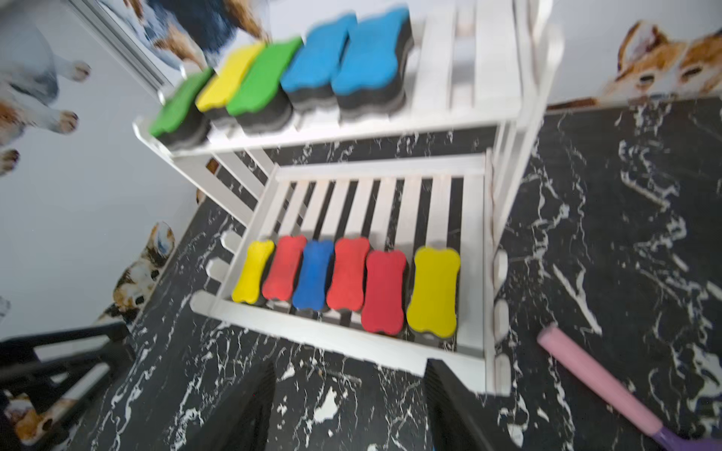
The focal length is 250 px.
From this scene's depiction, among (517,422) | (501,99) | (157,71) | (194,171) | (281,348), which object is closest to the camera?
(517,422)

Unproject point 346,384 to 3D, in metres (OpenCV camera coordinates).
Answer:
(-0.005, 0.197, 0.343)

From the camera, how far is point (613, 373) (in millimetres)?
262

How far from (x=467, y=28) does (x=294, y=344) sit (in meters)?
0.405

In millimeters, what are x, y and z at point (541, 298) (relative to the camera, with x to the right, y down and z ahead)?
(238, 80, 313)

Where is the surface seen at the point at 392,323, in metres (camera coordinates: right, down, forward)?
(0.036, 0.074, 0.213)

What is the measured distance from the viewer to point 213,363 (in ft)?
1.405

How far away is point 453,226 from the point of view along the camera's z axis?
280 millimetres

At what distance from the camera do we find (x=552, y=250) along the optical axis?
0.334 meters

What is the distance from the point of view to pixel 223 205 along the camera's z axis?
11.99 inches

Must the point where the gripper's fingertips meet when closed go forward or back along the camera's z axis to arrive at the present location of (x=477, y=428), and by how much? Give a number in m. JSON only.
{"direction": "back", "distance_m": 0.028}

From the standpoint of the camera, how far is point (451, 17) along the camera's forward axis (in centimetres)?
16.5

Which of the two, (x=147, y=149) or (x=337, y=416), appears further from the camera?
(x=147, y=149)

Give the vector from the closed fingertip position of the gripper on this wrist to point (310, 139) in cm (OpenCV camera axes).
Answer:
(-3.2, -10.8, 7.7)

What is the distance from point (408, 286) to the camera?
0.787 feet

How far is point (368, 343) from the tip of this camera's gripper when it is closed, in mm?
134

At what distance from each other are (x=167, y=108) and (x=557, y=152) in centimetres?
50.8

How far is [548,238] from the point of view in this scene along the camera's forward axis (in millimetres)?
342

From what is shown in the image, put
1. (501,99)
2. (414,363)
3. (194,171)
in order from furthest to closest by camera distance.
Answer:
1. (194,171)
2. (414,363)
3. (501,99)

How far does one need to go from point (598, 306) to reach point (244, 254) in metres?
0.425

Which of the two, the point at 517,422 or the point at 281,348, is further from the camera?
the point at 281,348

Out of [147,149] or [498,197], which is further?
[147,149]

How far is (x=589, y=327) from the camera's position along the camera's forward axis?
285mm

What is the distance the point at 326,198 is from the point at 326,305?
0.141m

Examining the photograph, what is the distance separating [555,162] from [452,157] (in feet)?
0.750

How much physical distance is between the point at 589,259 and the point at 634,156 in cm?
16.9

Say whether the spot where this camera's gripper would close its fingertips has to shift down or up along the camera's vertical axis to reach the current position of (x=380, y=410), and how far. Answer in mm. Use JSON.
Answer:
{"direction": "down", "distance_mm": 161}
